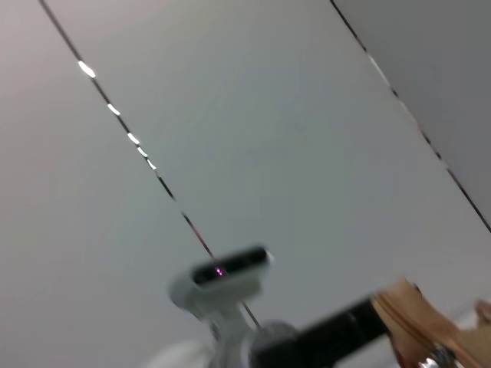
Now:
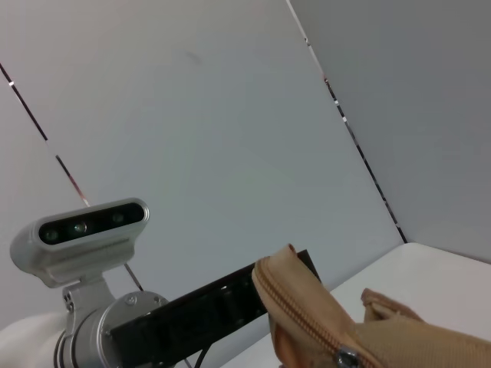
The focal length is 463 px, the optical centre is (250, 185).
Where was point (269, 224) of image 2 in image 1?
[379, 266]
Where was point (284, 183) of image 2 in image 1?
[389, 225]
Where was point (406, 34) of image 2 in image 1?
out of view
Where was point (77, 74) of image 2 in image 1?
[199, 146]
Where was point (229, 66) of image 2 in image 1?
[327, 123]
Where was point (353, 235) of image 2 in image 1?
[467, 273]
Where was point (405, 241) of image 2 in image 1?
out of view
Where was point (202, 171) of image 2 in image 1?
[309, 219]
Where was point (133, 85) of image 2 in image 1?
[245, 149]
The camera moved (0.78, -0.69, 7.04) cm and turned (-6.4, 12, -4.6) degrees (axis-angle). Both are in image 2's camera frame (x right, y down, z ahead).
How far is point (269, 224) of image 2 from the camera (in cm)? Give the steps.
In image 1: (379, 266)
Lens distortion: small
With the camera's turn undone = (379, 266) rotated by (6.4, -12, 4.6) degrees = (273, 217)
Parallax in y = 217 - 224 = -7 px, too small to triangulate
Depth ~ 72.7 cm
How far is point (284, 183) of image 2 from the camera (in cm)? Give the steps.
In image 1: (389, 225)
Lens distortion: small
With the camera's turn undone = (389, 225) rotated by (6.4, -12, 4.6) degrees = (286, 179)
Parallax in y = 179 - 183 = -4 px, too small to triangulate
Depth ~ 72.8 cm
